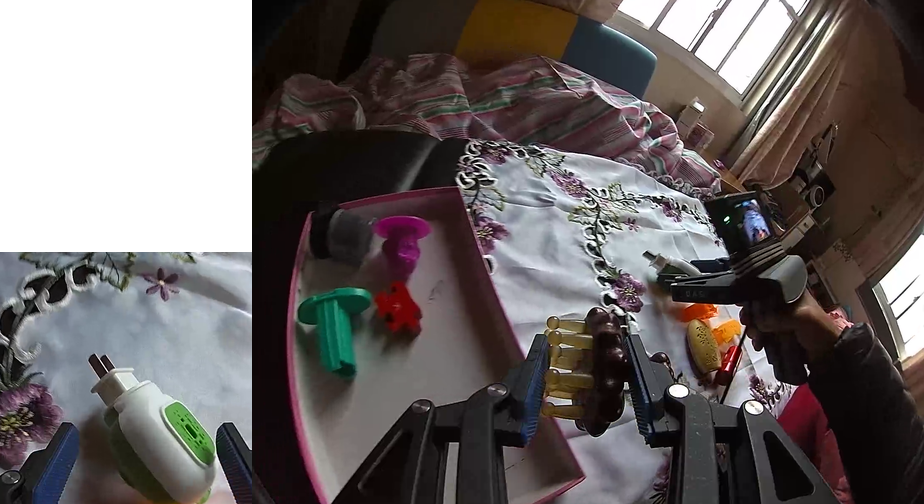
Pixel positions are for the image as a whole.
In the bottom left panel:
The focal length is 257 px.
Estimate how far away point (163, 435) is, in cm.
10.5
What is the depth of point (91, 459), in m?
0.138
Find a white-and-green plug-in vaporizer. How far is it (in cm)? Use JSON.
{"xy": [166, 441], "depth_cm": 10.4}
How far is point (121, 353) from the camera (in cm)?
16.6
